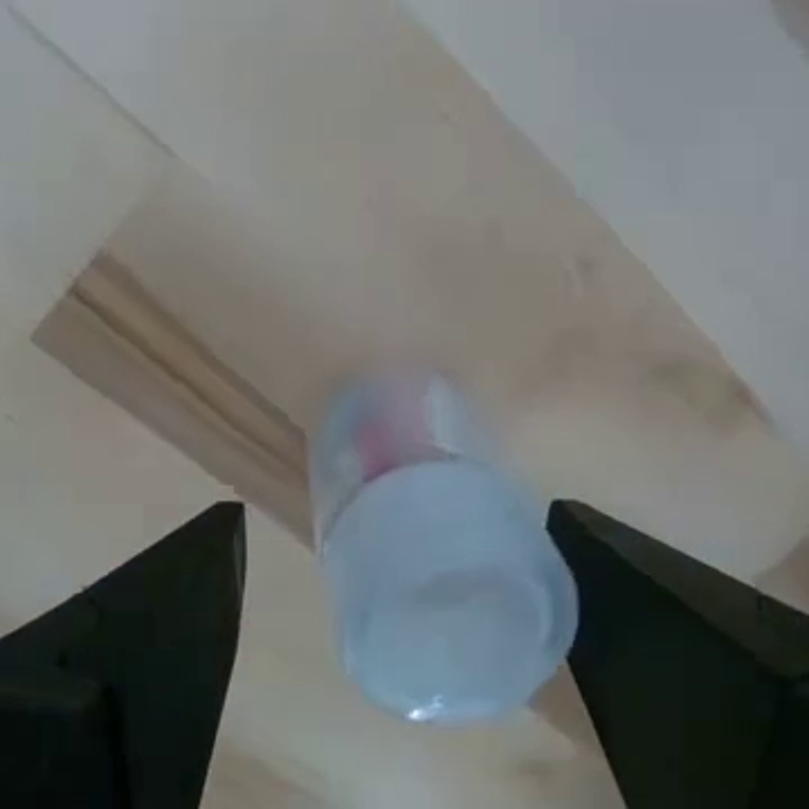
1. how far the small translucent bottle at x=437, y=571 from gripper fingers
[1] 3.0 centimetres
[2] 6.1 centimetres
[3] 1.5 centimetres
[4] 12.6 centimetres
[1] 3.0 centimetres
